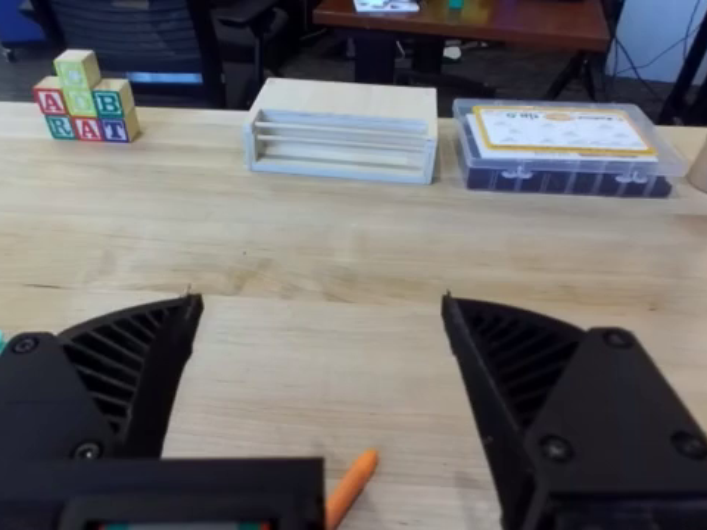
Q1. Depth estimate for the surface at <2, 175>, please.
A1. around 0.511 meters

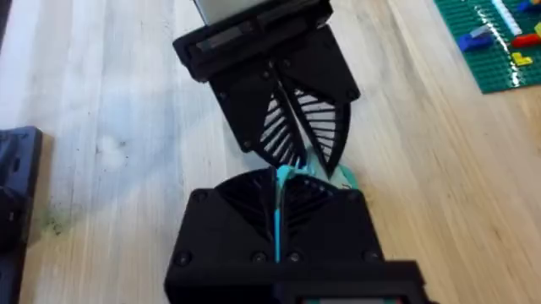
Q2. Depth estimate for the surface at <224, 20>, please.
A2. around 0.175 meters

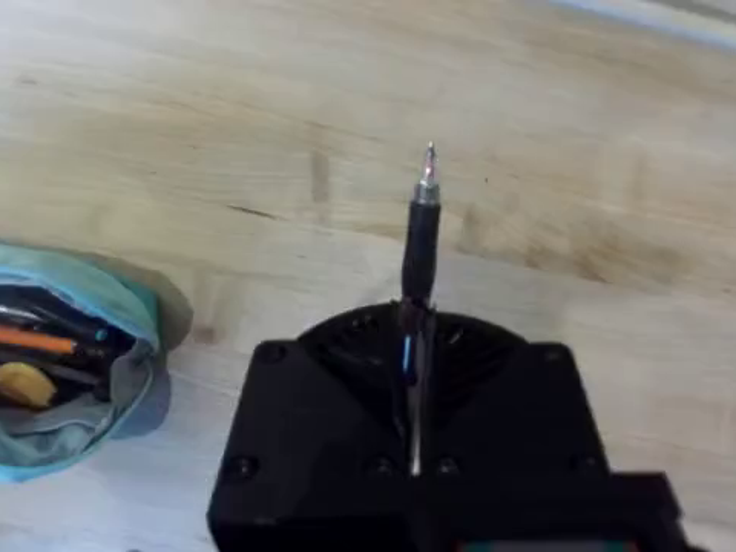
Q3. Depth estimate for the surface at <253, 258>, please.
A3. around 0.370 meters

